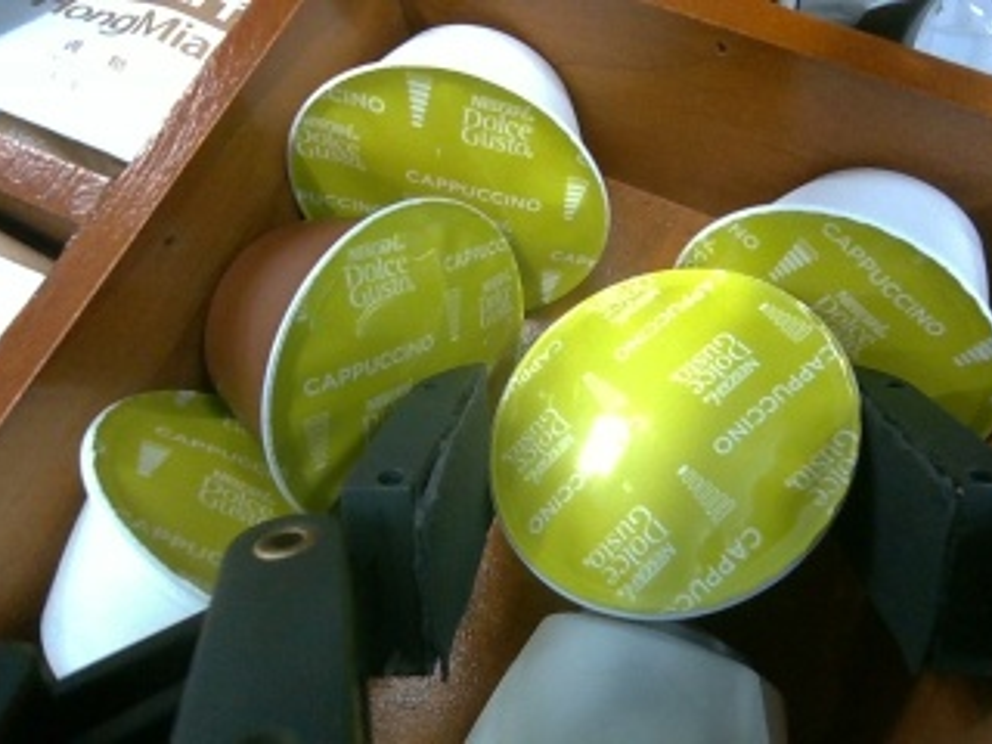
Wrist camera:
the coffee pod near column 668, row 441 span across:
4.5 centimetres
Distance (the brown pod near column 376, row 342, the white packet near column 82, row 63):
7.2 centimetres
